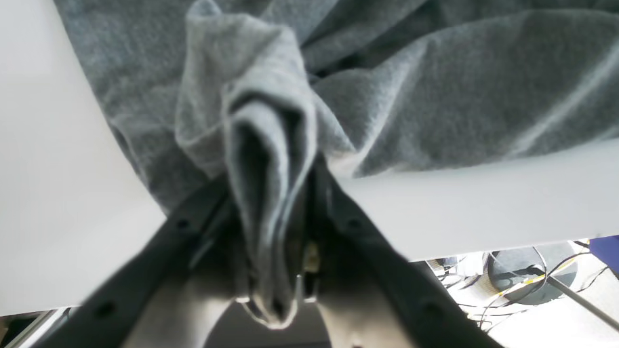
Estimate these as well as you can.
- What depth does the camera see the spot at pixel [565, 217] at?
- 214 mm
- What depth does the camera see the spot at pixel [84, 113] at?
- 201 mm
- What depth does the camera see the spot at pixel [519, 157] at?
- 206 mm
